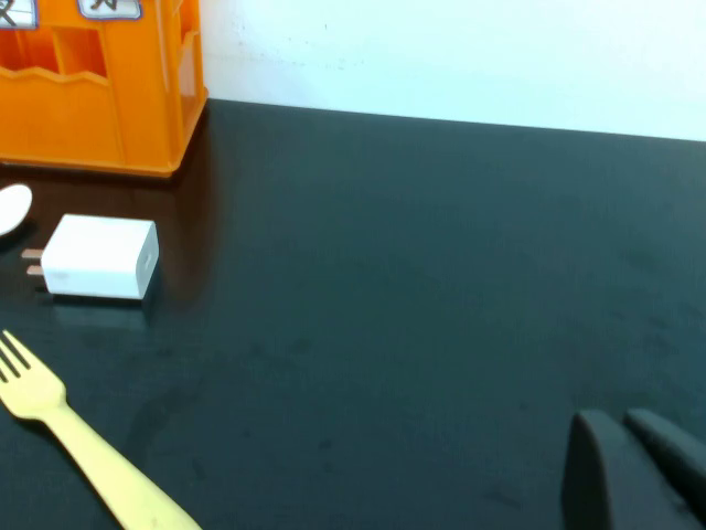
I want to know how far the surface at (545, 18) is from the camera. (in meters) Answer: 0.570
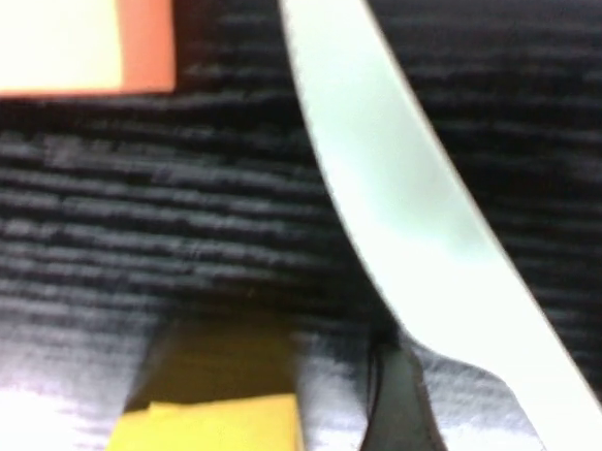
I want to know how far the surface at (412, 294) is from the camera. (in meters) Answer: 0.128
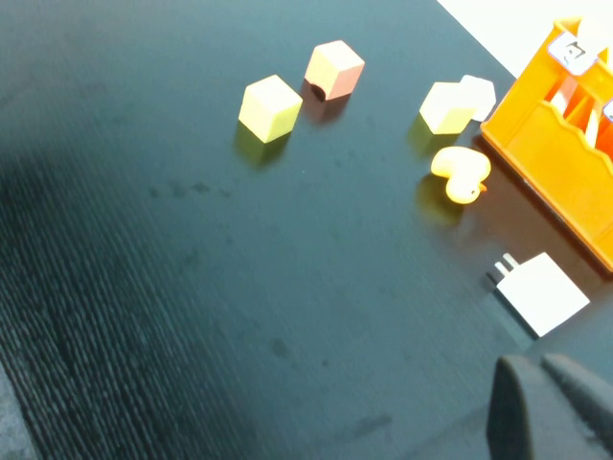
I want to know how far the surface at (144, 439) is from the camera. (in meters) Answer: 0.336
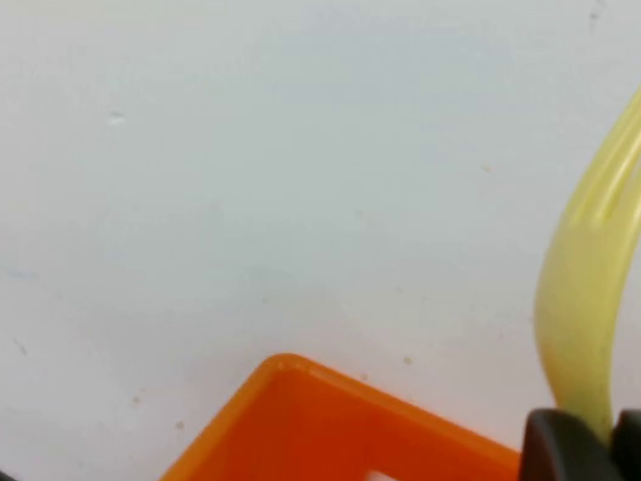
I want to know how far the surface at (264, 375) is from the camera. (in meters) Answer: 0.216
